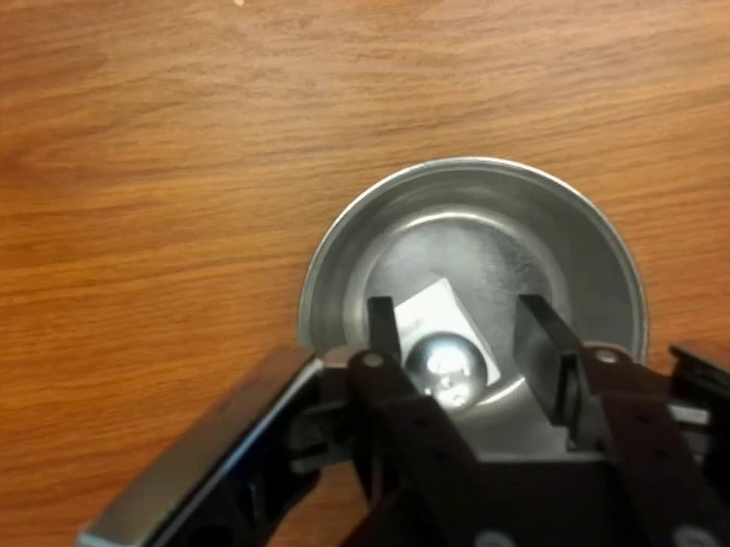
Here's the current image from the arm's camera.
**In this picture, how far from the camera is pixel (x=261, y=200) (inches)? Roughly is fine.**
Approximately 10in

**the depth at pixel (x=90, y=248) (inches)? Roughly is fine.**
Approximately 10in

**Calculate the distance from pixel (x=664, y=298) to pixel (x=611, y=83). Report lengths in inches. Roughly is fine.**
Approximately 4in

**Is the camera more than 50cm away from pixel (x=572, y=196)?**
No

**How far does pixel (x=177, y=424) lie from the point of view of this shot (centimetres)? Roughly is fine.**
Approximately 25cm

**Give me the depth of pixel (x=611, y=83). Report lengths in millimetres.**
Approximately 235mm

